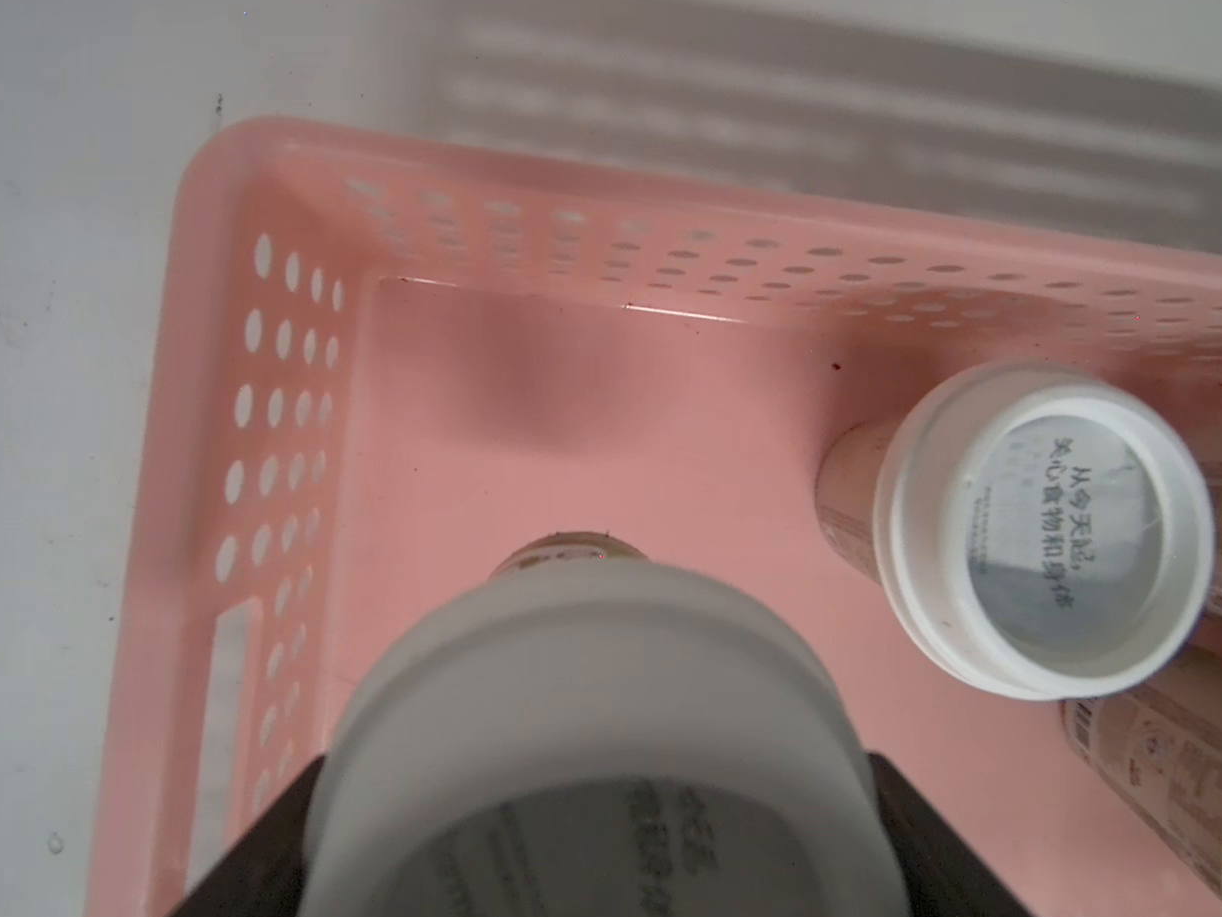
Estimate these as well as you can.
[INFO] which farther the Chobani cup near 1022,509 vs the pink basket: The pink basket.
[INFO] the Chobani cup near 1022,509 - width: 3 inches.
